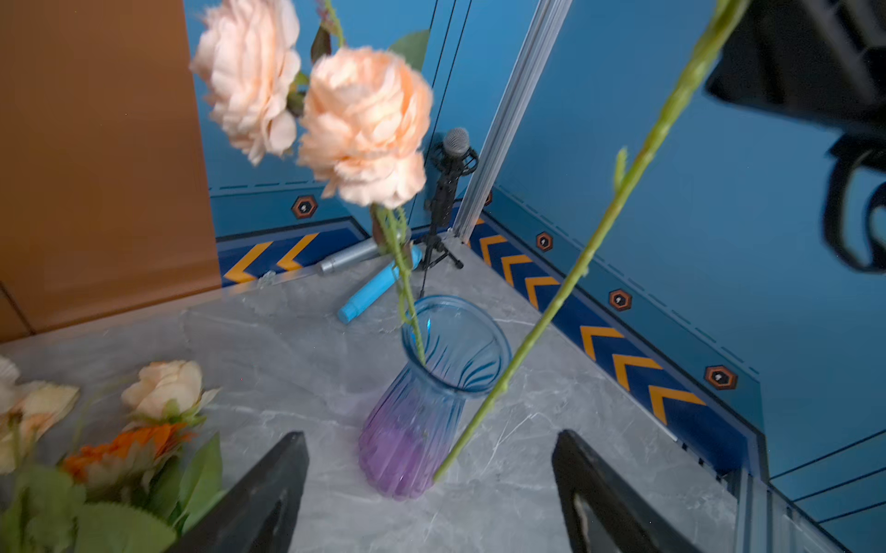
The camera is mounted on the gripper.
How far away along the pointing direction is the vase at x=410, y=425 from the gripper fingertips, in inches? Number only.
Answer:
5.7
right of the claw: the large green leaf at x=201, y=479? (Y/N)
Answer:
N.
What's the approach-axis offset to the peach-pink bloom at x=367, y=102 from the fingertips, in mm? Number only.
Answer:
92
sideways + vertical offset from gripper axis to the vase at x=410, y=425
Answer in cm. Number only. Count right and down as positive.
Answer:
[-2.2, 17.4]
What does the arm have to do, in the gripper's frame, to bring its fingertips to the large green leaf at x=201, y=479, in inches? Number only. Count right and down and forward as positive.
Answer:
[-8.5, 7.9, 4.4]
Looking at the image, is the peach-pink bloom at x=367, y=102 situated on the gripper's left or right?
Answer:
left
